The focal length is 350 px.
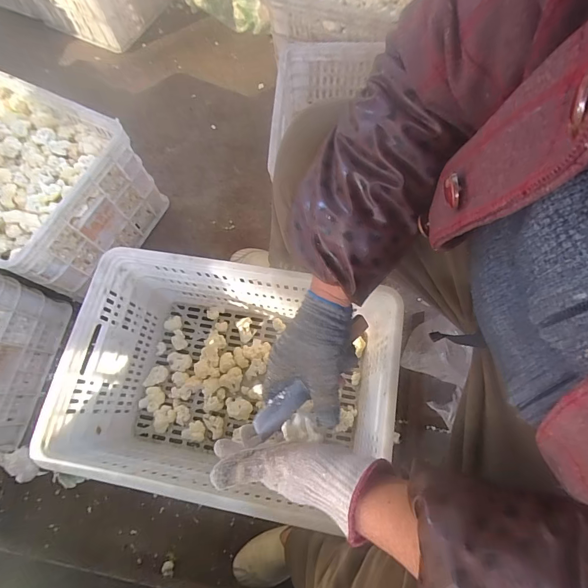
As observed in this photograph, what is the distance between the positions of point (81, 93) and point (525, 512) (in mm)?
1327

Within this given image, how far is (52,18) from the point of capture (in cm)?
109.5

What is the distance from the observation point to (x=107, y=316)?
0.60 metres

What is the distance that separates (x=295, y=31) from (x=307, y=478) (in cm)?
99.7

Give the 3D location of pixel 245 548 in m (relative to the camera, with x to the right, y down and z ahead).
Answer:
(-0.092, 0.475, 0.647)

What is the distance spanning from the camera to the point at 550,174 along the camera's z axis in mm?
136

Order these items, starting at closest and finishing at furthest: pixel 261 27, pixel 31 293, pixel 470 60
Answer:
pixel 470 60, pixel 31 293, pixel 261 27

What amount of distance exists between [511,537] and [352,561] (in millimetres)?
165

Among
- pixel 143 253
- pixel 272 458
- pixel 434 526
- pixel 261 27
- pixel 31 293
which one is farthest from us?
pixel 261 27

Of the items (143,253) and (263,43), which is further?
(263,43)

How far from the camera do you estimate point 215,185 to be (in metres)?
0.95

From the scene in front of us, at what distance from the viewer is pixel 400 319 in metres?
0.54

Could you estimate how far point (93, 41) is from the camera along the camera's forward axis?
1.12 metres

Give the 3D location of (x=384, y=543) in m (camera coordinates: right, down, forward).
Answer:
(0.074, 0.205, 0.284)

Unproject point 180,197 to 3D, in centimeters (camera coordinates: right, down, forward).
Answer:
(-30.8, -26.2, 93.7)

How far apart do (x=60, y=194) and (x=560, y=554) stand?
2.709 feet

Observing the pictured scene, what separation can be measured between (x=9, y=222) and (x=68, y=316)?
9.55 inches

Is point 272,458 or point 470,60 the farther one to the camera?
point 272,458

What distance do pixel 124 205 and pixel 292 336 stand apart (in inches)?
24.64

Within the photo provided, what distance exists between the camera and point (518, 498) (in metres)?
0.26

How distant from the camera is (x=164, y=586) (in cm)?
62.0

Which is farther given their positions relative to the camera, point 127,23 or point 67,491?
point 127,23

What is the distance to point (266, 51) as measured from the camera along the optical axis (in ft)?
3.59
